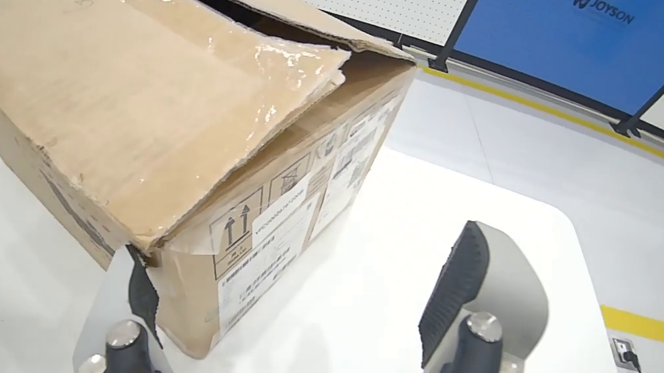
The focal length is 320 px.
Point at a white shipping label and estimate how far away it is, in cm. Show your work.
Pixel: (255, 275)
Edge pixels: (219, 311), (315, 208)
Size in pixels = √((315 − 219)² + (311 − 208)²) = 141 px
Actual size ≈ 9.9 cm
Distance = focal length × actual size ÷ size in pixels = 320 × 9.9 ÷ 141 = 22.5 cm
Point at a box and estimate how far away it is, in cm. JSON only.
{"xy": [176, 106], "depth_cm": 14.5}
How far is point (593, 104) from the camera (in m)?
2.083
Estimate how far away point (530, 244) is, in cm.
36.4
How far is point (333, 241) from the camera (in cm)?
31.7
